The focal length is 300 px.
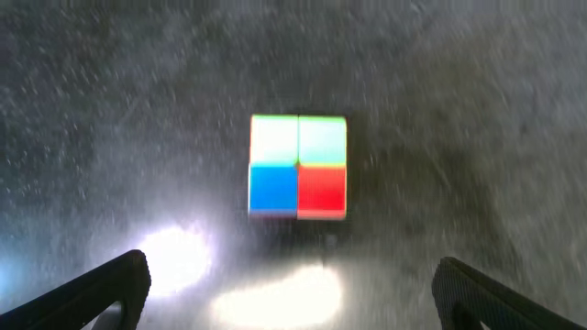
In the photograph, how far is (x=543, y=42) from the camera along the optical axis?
0.217 m

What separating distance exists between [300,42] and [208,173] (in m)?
0.114

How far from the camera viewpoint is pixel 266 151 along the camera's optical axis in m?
0.158

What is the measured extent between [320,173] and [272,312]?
0.351ft

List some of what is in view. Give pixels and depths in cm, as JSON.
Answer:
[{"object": "cube", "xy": [298, 165], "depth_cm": 15.8}]

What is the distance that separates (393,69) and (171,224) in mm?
189

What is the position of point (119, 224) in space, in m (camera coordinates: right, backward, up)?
(-0.118, -0.204, -0.038)

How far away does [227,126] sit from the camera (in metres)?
0.210

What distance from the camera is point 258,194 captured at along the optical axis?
15.6 cm

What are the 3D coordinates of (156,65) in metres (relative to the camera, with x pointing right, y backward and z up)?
(-0.097, -0.213, 0.073)

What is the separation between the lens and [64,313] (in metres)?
0.063

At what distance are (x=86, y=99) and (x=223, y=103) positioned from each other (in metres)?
0.097

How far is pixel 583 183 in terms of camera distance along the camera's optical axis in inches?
8.29

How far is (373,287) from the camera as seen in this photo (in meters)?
0.203

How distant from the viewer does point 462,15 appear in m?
0.217
